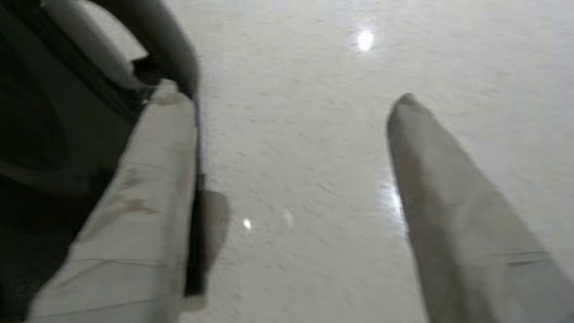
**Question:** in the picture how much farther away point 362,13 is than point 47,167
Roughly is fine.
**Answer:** 14 centimetres

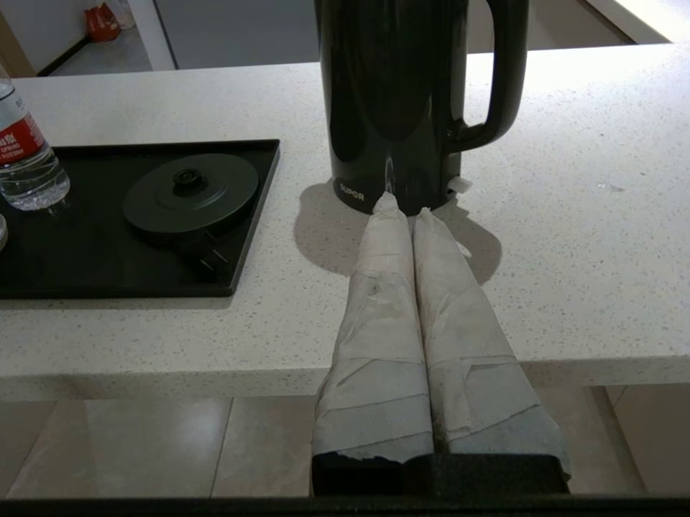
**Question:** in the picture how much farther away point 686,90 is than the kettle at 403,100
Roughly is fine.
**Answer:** 22 centimetres

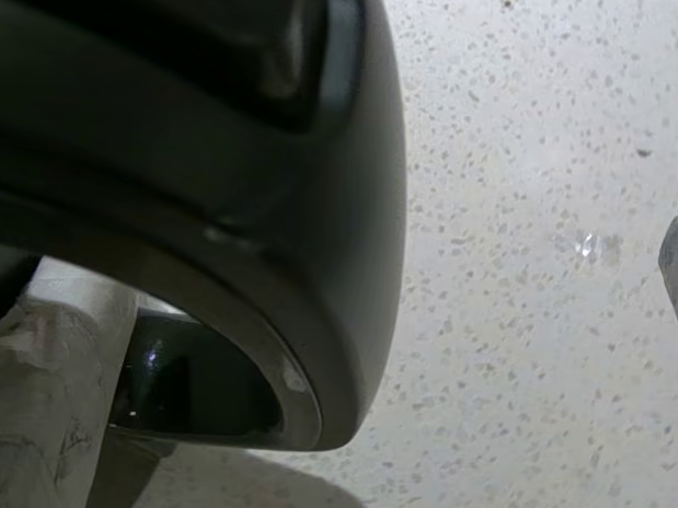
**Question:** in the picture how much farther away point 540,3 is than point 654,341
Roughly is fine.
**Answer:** 5 centimetres

